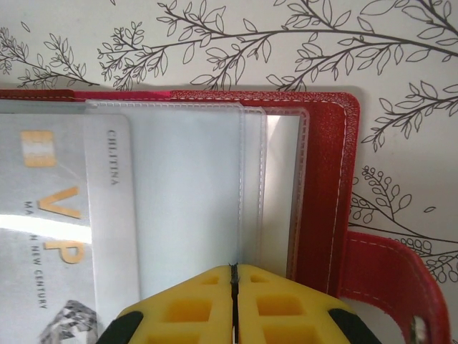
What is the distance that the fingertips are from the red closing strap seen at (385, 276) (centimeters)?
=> Approximately 5 centimeters.
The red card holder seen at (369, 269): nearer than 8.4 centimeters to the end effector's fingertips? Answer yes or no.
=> Yes.
